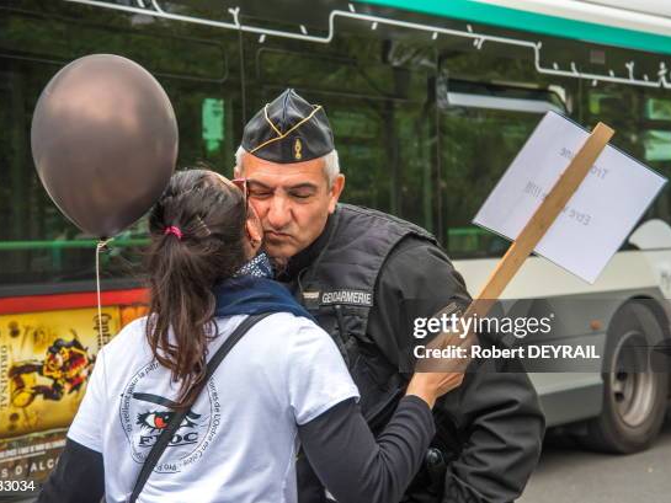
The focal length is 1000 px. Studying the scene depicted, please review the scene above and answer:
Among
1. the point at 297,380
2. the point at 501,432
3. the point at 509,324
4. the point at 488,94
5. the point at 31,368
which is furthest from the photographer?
the point at 488,94

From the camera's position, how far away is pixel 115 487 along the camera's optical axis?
6.07 ft

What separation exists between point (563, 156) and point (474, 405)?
57cm

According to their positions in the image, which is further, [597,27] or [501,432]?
[597,27]

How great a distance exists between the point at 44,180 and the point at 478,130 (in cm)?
481

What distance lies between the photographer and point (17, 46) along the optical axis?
442 cm

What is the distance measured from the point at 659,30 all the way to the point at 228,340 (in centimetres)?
650

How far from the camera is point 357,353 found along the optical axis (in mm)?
2084

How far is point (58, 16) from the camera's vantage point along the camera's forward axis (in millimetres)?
4530

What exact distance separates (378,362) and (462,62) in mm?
4499

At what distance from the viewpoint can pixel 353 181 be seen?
5.82m

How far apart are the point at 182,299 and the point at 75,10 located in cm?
320

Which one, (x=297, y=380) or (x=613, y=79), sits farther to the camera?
(x=613, y=79)

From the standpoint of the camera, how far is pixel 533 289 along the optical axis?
6.36 meters

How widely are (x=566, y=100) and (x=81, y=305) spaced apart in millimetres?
3848

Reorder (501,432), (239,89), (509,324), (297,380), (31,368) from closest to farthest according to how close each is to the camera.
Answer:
(297,380), (501,432), (509,324), (31,368), (239,89)

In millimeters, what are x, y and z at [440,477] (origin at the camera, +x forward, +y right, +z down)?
(2087, 217, 470)

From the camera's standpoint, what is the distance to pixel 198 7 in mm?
5048

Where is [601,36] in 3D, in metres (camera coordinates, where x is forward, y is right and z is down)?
(7.07, 1.87, -1.51)

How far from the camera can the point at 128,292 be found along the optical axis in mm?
4836

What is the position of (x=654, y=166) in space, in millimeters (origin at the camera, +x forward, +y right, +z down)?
(7549, 2393, -638)

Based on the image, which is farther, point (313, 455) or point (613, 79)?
point (613, 79)

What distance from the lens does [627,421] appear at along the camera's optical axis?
7.24 meters
